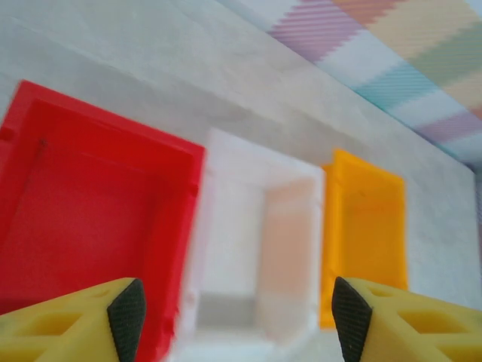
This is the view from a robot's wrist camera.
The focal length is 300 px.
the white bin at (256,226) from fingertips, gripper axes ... Right 2 centimetres; down 11 centimetres; forward 20 centimetres.
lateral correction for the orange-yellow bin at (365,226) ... Right.
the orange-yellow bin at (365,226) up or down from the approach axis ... Down.
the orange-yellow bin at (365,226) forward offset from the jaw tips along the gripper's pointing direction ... 24 centimetres.
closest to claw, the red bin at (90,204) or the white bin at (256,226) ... The red bin.
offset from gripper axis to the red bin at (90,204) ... Left 12 centimetres; down 5 centimetres.
